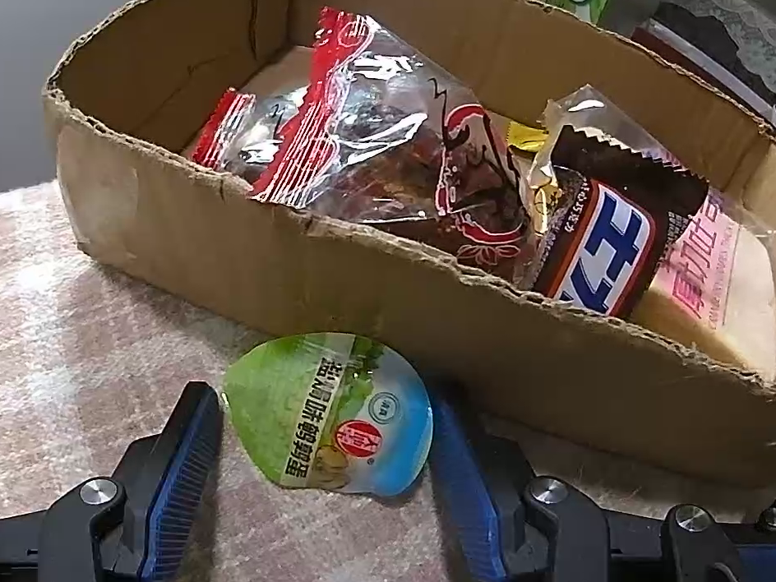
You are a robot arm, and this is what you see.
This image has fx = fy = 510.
width of the green packet located at [335, 413] in scene: 4.9 cm.
depth of the green packet located at [335, 413]: 10.9 cm.
